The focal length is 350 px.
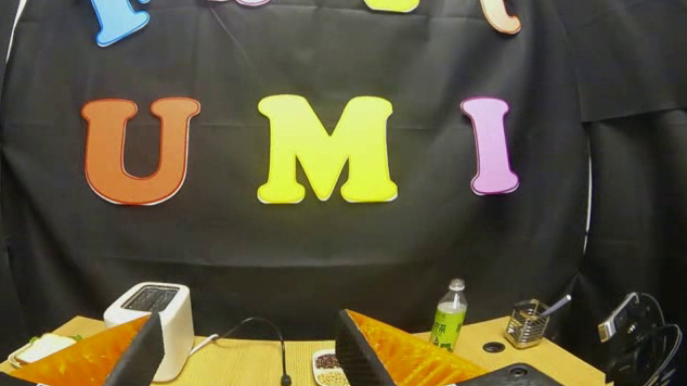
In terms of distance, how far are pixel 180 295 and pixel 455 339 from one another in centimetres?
53.6

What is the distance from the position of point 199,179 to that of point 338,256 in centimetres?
38.8

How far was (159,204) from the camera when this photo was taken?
0.727 m

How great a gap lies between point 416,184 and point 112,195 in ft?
2.441

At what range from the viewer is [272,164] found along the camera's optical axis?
78.8 cm

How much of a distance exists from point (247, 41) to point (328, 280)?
69.8 centimetres

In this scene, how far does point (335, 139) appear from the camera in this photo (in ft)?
2.672

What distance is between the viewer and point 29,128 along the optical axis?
0.604 metres

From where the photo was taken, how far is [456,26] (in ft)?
2.833

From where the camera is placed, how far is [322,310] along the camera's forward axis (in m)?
0.803

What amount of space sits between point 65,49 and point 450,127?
1068 millimetres

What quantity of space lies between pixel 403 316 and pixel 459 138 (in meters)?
0.526

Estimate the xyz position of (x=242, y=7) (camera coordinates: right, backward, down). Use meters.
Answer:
(-0.240, -0.760, -0.556)

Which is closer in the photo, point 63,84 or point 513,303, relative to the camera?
point 63,84

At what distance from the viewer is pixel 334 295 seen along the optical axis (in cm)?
80.9

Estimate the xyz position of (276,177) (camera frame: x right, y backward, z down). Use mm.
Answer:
(-154, -792, -41)

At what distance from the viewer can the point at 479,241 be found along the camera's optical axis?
0.852 metres

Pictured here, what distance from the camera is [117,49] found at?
2.246ft

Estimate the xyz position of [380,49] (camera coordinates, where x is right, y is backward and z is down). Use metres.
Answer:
(0.115, -0.835, -0.418)

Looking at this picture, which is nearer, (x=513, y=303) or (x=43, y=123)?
(x=43, y=123)
